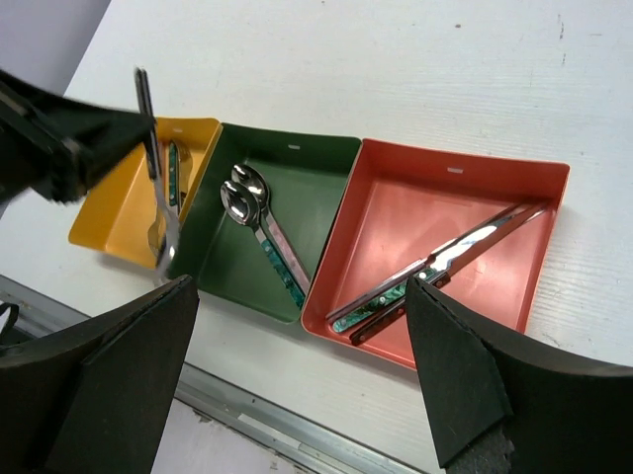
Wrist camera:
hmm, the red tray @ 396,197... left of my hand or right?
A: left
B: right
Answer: B: right
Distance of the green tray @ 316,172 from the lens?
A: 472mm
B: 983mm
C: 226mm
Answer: A: 472mm
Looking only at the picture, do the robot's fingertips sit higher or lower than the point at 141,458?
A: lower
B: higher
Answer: B: higher
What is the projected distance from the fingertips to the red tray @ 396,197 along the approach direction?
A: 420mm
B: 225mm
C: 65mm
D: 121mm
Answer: B: 225mm
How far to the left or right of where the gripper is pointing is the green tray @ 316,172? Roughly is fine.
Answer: 4mm right.
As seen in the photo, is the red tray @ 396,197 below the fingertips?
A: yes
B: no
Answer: B: no
